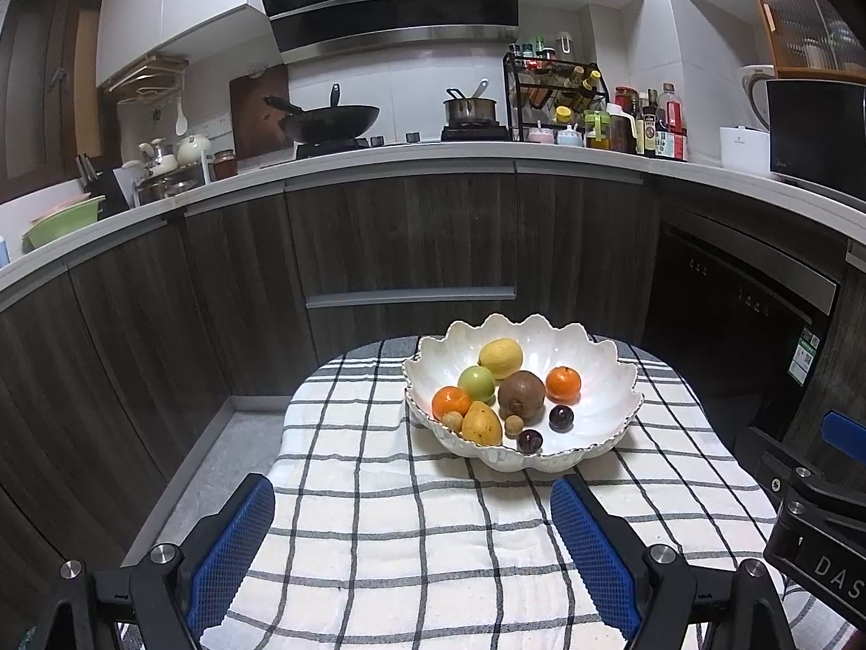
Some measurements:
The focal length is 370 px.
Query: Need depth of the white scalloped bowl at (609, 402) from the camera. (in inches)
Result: It's roughly 16.0 inches from the lens.
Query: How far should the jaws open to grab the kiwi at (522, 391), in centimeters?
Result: Somewhere near 5.5 centimeters.
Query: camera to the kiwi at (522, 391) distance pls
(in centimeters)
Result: Maybe 40.6 centimeters.
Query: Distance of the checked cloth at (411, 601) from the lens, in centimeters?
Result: About 26.0 centimeters from the camera.
